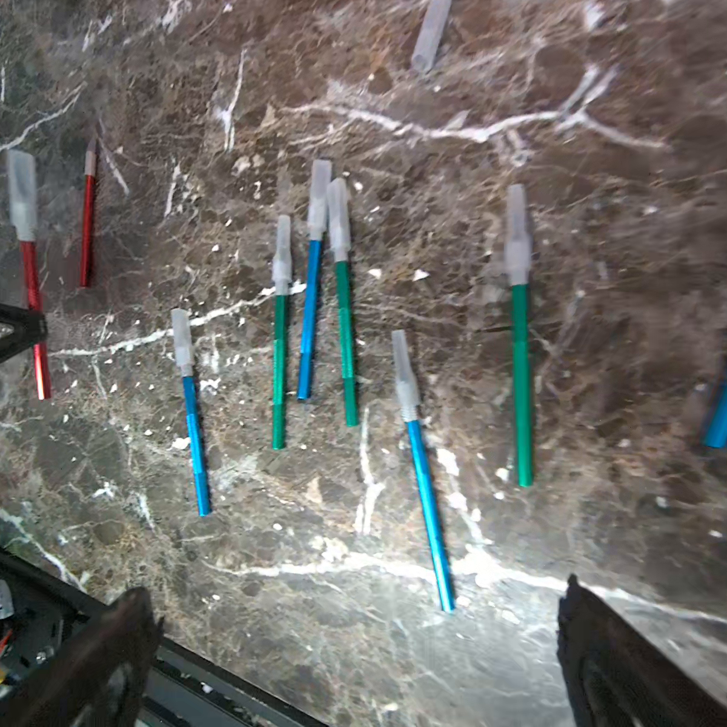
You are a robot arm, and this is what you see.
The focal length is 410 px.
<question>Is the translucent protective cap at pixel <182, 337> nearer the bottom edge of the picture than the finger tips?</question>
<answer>no</answer>
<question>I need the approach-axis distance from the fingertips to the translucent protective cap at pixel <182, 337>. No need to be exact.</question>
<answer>22 cm</answer>
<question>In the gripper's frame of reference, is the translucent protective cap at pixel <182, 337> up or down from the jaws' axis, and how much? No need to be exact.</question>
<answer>3 cm down</answer>
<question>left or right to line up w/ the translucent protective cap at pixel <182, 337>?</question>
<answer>left</answer>
